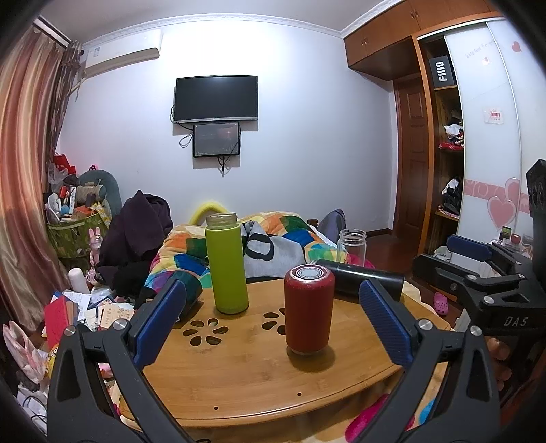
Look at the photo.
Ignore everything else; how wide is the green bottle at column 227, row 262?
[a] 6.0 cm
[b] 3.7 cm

[a]

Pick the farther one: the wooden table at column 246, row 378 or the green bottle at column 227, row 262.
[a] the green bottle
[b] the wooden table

[a]

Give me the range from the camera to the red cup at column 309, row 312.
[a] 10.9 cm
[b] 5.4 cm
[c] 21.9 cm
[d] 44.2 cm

[c]

